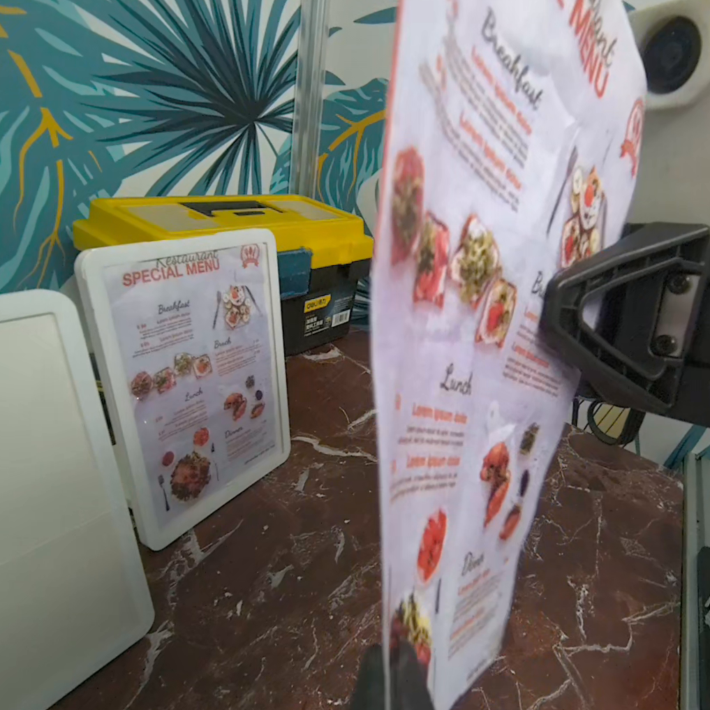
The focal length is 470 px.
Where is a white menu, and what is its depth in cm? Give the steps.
Pixel: (181, 299)
Endpoints: (173, 240), (207, 514)
Size in the image = sqrt((207 - 173)^2 + (514 - 240)^2) = 276 px
Physical size ≈ 21.9 cm
Depth = focal length * physical size / size in the image = 470 * 21.9 / 276 = 37.3 cm
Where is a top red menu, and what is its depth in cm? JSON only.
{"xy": [516, 95], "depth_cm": 10.0}
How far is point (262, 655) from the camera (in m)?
0.331
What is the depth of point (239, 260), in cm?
39.4
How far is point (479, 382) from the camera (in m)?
0.119
